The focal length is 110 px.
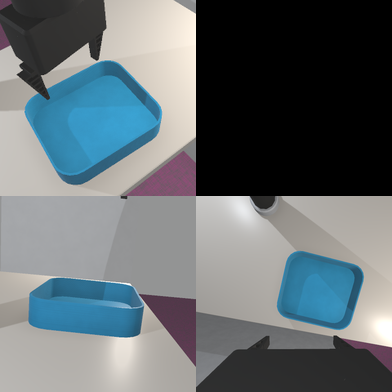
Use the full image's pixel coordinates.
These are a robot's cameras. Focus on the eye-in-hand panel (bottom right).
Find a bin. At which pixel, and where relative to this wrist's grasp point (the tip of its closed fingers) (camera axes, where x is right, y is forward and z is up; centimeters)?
(320, 290), offset (8.2, 22.8, 7.3)

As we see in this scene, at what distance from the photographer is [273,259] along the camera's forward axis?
0.371 m

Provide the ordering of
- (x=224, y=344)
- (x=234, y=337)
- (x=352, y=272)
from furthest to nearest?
(x=234, y=337) → (x=224, y=344) → (x=352, y=272)

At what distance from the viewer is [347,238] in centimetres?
34.4

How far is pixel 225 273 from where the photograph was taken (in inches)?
15.36

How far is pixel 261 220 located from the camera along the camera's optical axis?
362mm

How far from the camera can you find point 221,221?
14.72 inches

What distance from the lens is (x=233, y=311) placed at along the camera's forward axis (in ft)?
1.316

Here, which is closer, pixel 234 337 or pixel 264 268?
pixel 264 268

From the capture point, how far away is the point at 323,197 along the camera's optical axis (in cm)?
33.9

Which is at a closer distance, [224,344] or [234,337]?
[224,344]

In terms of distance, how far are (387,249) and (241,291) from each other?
528 mm

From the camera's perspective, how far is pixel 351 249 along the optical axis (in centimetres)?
34.6

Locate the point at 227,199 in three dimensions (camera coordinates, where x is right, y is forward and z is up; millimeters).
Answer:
(-218, 366, 310)

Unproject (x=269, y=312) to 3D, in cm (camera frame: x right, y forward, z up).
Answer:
(-8.7, 39.0, -6.6)

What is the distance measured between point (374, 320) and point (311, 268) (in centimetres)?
29.9

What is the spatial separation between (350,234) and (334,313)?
0.278 meters

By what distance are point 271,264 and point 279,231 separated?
4.41 inches
